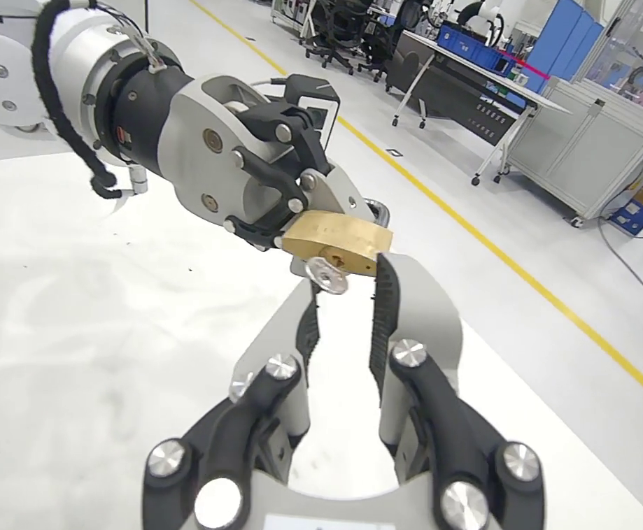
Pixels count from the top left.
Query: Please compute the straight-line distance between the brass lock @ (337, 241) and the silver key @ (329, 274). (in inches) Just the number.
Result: 0.6
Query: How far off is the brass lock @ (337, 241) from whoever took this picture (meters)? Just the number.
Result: 0.149
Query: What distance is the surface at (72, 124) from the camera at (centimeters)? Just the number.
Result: 17.8
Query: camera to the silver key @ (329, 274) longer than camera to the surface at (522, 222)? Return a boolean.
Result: false
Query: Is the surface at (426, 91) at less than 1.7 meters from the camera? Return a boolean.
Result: false
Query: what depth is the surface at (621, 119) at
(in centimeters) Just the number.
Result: 217.9
